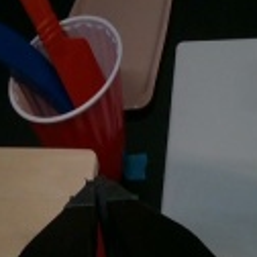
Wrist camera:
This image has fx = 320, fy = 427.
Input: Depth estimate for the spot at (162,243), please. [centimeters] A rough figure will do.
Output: 9 cm
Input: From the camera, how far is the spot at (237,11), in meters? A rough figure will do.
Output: 0.42 m
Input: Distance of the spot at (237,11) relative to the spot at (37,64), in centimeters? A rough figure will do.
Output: 27 cm
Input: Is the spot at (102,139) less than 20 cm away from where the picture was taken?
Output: Nope
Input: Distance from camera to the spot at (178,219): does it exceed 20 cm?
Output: Yep
